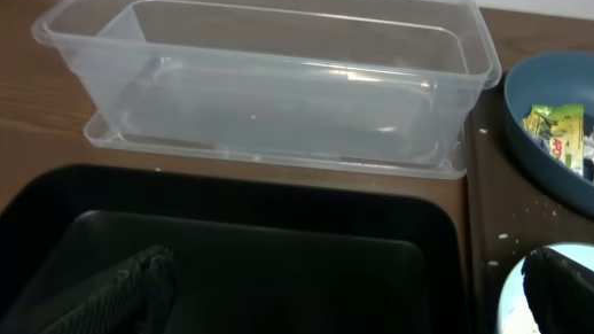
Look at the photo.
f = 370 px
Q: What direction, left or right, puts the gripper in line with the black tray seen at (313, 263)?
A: Confirmed: left.
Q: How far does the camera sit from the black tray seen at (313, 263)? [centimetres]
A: It's 25.1 cm away.
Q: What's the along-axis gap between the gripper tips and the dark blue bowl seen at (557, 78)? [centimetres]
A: That'd be 30.2 cm.
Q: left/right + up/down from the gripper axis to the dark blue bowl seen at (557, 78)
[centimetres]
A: Go 21.6 cm to the right and 4.3 cm down.
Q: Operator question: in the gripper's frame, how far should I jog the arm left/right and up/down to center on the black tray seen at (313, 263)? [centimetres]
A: To center the black tray seen at (313, 263) on the tool axis, the gripper moves 2.4 cm to the left and 11.5 cm down.
